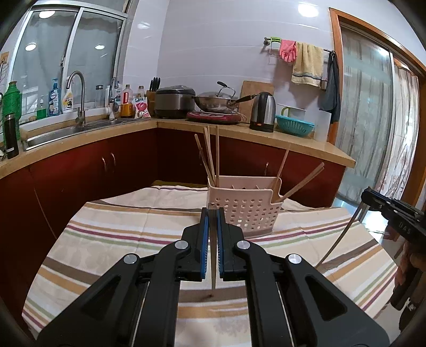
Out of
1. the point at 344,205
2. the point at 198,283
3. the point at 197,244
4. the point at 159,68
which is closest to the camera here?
the point at 197,244

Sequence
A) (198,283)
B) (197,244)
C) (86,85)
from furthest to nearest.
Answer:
(86,85) → (198,283) → (197,244)

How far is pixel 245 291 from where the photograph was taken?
0.25 m

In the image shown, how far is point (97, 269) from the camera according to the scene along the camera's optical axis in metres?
0.24

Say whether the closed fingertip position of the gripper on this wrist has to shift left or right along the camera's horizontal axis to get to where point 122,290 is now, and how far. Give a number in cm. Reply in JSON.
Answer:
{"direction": "left", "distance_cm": 3.3}

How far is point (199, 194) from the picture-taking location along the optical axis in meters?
0.60

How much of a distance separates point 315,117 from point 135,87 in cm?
146.7

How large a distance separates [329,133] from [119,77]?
1.85m

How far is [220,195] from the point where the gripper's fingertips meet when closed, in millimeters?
203

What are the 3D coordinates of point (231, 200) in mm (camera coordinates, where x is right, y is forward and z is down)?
(38, 338, 59)

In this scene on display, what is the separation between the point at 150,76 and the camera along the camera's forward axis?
141.1 cm

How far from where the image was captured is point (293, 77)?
0.97 metres

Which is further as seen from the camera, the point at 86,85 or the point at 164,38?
the point at 164,38

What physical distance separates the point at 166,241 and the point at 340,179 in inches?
32.08

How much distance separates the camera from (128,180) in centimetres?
83.0

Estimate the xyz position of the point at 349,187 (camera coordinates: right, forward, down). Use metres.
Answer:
(1.438, 1.281, 0.163)

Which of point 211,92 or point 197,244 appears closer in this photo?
point 197,244

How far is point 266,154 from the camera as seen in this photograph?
0.76 m

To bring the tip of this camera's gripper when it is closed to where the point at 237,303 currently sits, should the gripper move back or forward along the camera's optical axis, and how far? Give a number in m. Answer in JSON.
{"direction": "forward", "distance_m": 0.096}

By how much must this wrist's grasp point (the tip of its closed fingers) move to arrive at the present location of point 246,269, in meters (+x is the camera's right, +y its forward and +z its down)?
(0.015, -0.066, 0.009)

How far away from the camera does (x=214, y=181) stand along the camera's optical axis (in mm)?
364

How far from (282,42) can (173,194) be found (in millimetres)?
1278

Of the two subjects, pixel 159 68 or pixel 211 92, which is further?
pixel 159 68

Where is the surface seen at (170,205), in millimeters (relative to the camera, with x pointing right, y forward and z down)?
(-136, 511, 108)

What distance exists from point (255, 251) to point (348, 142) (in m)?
1.73

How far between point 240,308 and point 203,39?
1.77 m

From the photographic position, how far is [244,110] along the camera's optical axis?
3.945 feet
